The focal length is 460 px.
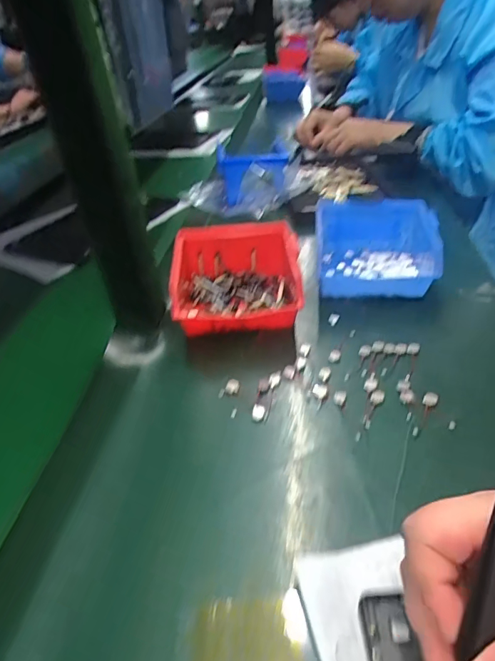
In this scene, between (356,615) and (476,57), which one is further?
(476,57)

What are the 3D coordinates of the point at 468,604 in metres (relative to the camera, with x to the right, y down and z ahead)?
(0.088, 0.109, 0.181)

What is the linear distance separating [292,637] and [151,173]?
0.942m

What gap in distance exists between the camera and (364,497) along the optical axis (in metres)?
0.296

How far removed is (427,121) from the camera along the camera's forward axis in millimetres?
777

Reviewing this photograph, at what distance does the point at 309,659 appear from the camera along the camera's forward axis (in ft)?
0.729

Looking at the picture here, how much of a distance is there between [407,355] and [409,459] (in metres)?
0.117

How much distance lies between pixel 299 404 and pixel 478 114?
1.841 ft

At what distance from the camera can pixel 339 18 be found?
1584 mm

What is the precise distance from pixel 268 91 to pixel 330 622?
146.7cm

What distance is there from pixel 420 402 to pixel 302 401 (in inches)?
3.65

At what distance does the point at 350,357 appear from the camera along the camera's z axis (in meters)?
0.411

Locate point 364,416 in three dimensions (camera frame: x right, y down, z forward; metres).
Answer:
(0.090, 0.066, 0.350)

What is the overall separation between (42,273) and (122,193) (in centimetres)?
27.8

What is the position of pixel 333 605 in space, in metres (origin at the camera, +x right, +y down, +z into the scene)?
(0.045, 0.144, 0.239)

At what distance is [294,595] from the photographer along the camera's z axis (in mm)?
244

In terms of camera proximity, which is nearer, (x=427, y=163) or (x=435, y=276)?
(x=435, y=276)

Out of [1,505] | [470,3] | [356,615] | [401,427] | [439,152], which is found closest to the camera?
[356,615]

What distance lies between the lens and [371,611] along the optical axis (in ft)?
0.778

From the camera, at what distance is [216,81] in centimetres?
183.2

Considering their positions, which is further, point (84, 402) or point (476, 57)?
point (476, 57)

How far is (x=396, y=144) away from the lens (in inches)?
29.32

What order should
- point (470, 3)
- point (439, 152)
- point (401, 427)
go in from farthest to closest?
point (439, 152)
point (470, 3)
point (401, 427)
